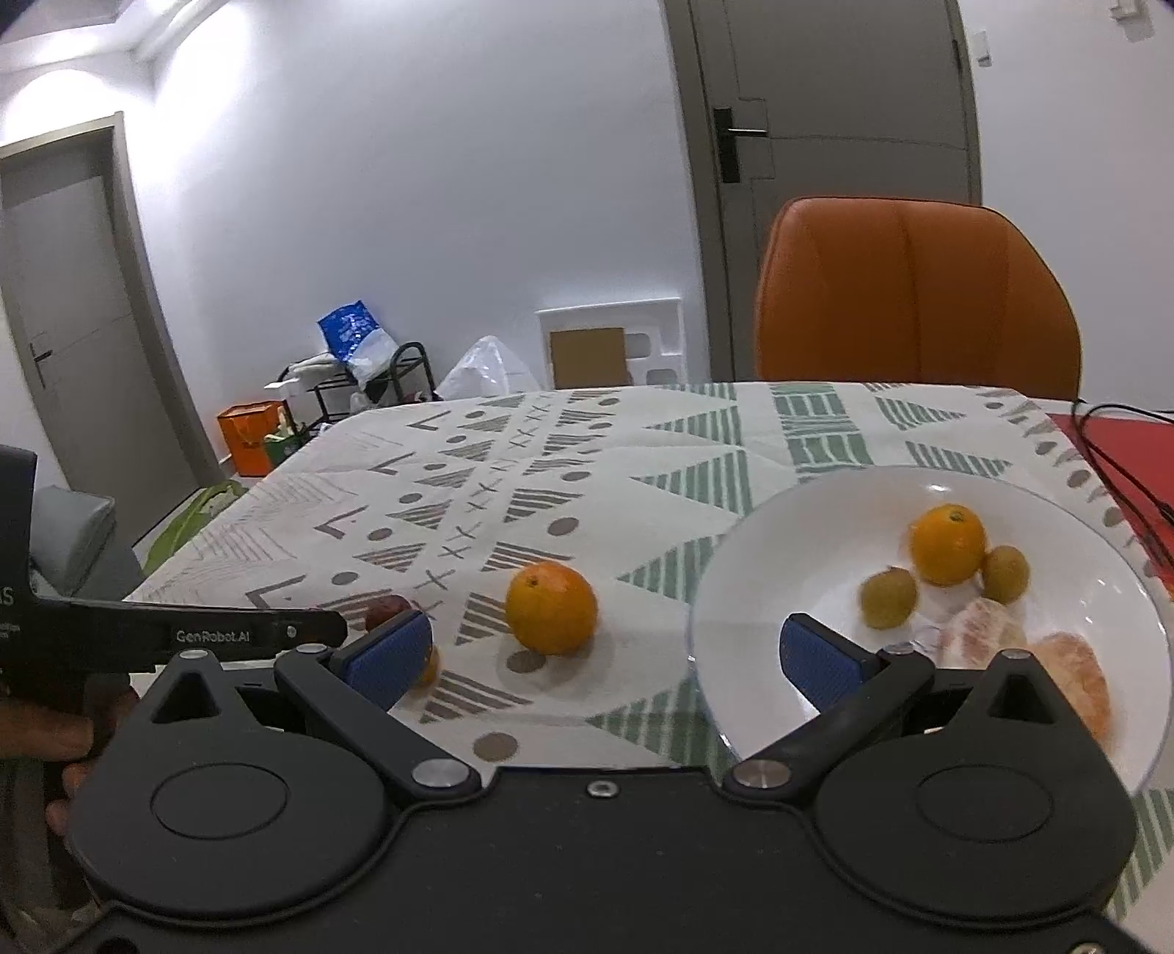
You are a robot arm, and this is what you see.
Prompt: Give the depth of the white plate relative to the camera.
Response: 23.6cm, roughly.

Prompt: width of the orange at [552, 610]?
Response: About 4.0cm.

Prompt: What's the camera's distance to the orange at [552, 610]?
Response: 22.5cm from the camera.

